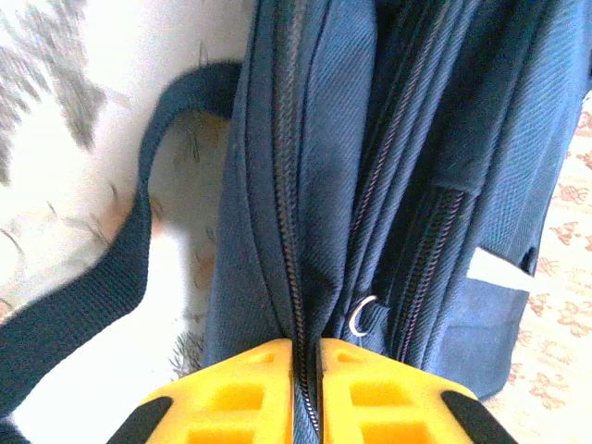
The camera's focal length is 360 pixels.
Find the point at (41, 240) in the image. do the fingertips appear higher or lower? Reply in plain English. In the image, the fingertips appear lower than the point at (41, 240).
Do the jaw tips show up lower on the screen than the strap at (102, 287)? Yes.
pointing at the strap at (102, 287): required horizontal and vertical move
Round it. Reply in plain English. I'd say 0.06 meters to the left and 0.01 meters up.
